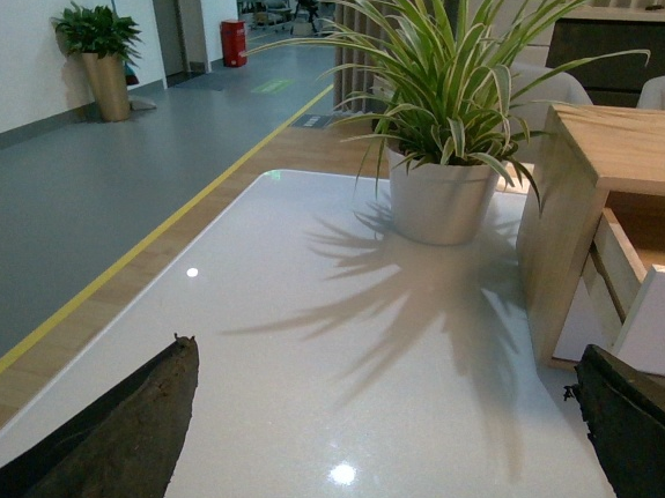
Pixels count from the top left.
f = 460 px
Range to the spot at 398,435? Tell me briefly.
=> Maybe 15.8 inches.
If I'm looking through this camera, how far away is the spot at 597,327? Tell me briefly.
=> Somewhere near 16.8 inches.
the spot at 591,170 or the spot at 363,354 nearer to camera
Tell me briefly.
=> The spot at 591,170, I think.
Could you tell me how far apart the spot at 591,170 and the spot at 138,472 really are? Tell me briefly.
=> Roughly 16.1 inches.
